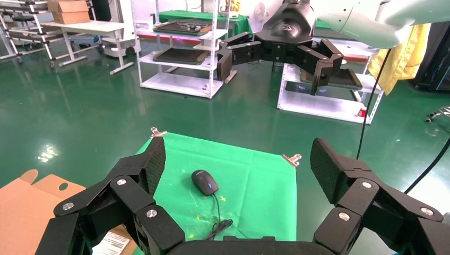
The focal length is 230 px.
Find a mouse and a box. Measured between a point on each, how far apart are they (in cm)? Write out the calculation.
Mouse: at (204, 180), depth ≈ 71.3 cm
Box: at (30, 199), depth ≈ 61.4 cm
Gap in the image plane ≈ 45.8 cm
Depth gap = 71.3 - 61.4 = 9.9 cm
Total distance = √(gap in the image plane² + depth gap²) = √(45.8² + 9.9²) = 46.9 cm
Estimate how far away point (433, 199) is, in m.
1.399
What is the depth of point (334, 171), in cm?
12.6
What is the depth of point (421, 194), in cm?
143.1
